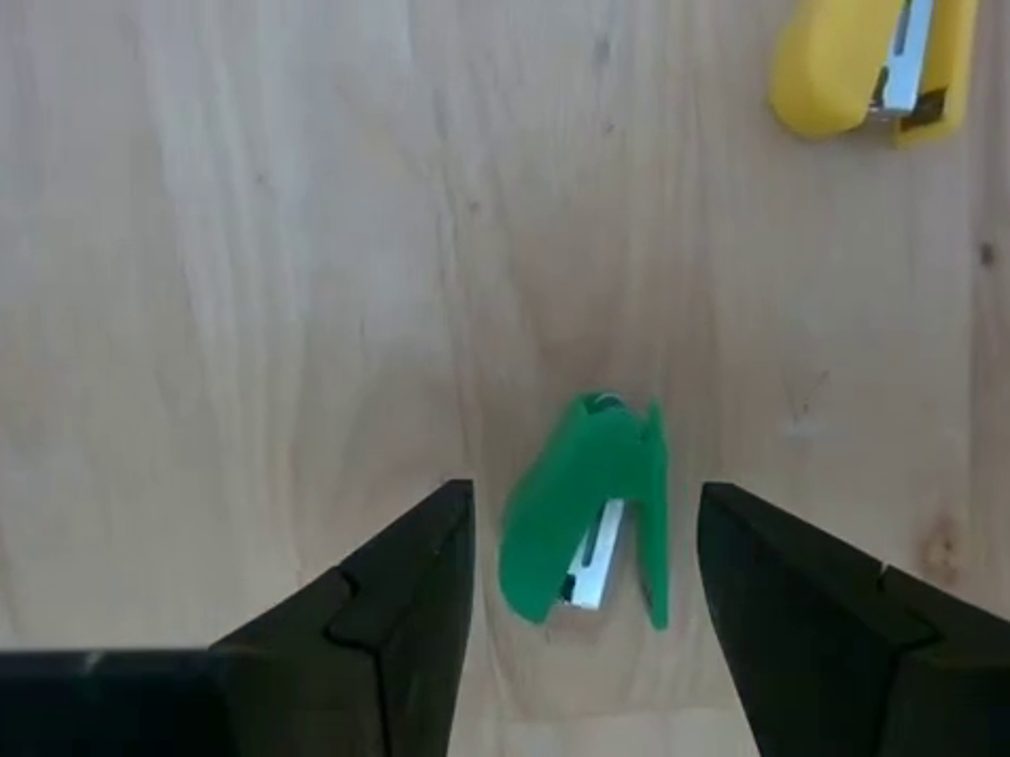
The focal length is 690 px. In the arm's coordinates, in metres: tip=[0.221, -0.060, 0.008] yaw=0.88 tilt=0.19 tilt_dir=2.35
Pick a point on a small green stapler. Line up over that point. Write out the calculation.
Small green stapler: pixel (582, 539)
Going straight down, the gripper lands at: (578, 489)
Offset right in the picture ≈ 0.001 m
Offset up in the picture ≈ -0.009 m
Picture right, in the arm's axes = (cos(yaw), sin(yaw)) = (cos(0.88), sin(0.88)) = (0.637, 0.771)
Picture up, in the arm's axes = (-sin(yaw), cos(yaw)) = (-0.771, 0.637)
Move = offset right · picture right + offset up · picture up = 0.001 · (0.637, 0.771) + (-0.009) · (-0.771, 0.637) = (0.008, -0.005) m
Target = tip + move = (0.221, -0.060) + (0.008, -0.005) = (0.229, -0.065) m
Length of the move = √(0.008² + (-0.005)²) = 0.009 m
Lined up to begin with (within 0.02 m)? 0.009 < 0.02, so yes
